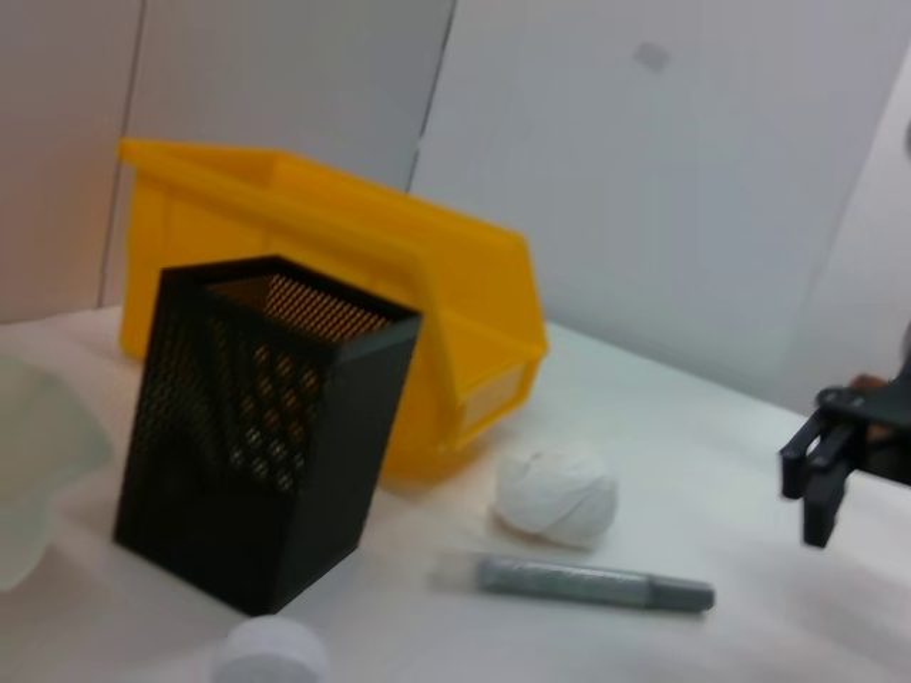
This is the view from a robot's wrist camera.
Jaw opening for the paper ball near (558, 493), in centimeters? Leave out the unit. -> 5.8
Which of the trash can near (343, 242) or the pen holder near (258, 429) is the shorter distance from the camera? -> pen holder
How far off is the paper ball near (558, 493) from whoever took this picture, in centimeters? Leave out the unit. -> 40.0
